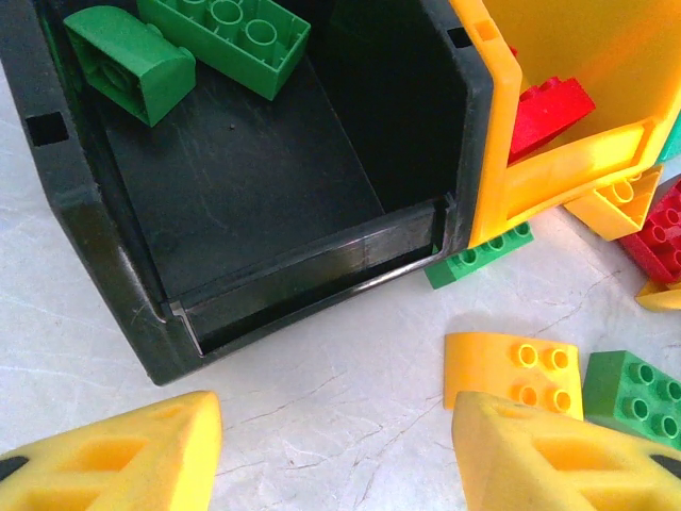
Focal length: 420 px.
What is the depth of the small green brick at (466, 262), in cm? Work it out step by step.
True span ≈ 4.9 cm
Endpoints: (429, 280), (531, 232)
Apparent span = √((531 - 429)² + (280 - 232)²) = 113 px
Depth = focal length · true span / apparent span = 420 · 4.9 / 113 = 18.2 cm
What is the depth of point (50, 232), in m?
0.152
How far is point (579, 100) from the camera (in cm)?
19.8
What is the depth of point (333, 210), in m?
0.182
